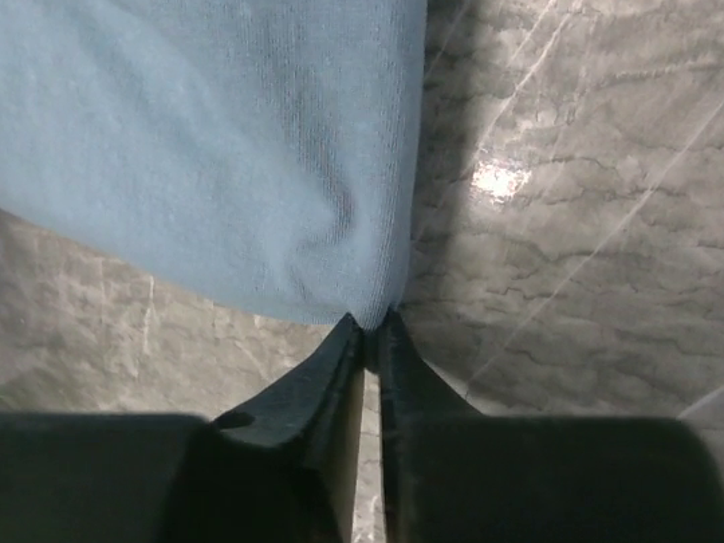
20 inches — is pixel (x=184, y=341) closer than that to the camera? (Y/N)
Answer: Y.
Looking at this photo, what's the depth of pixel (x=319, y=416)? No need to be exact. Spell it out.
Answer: Three inches.
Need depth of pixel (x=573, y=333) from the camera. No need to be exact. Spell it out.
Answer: Five inches.
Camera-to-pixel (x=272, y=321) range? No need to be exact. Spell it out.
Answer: Seven inches.
